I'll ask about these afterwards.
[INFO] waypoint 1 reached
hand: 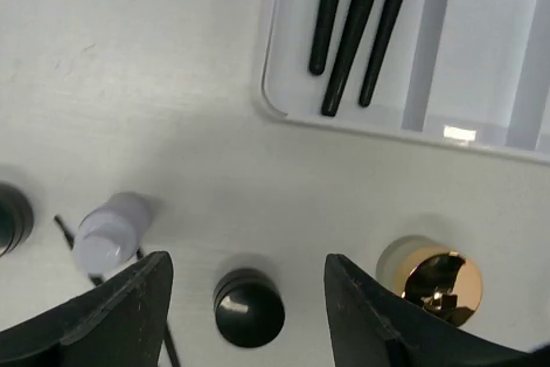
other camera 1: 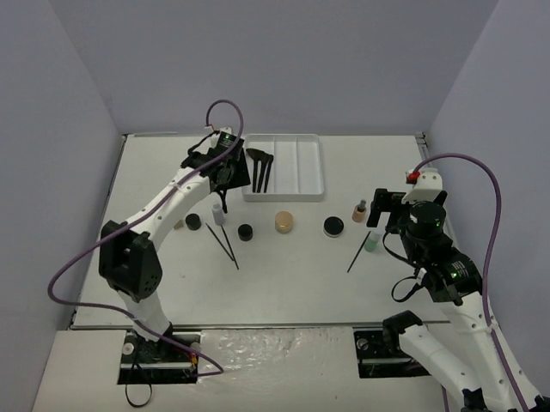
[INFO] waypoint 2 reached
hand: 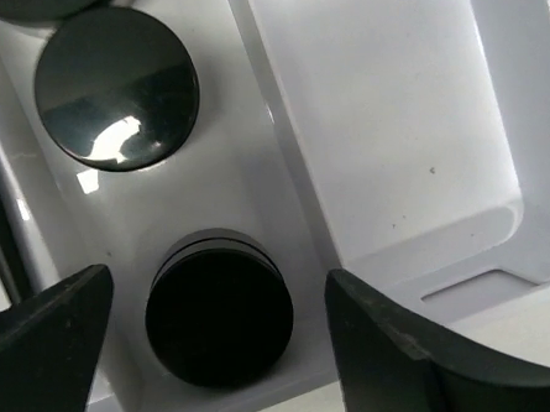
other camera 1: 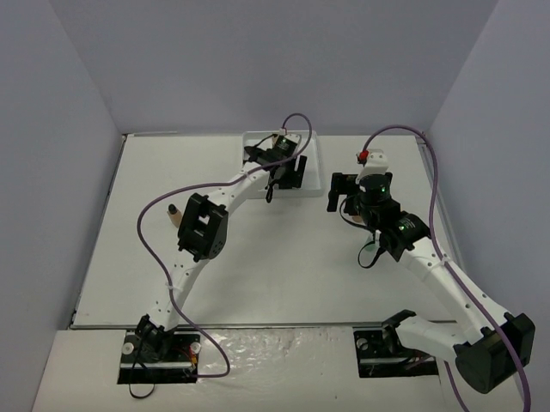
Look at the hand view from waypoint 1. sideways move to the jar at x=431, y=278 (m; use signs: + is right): +0.109
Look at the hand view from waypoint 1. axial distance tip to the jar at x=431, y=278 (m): 0.066
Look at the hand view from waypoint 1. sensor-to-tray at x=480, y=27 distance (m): 0.302
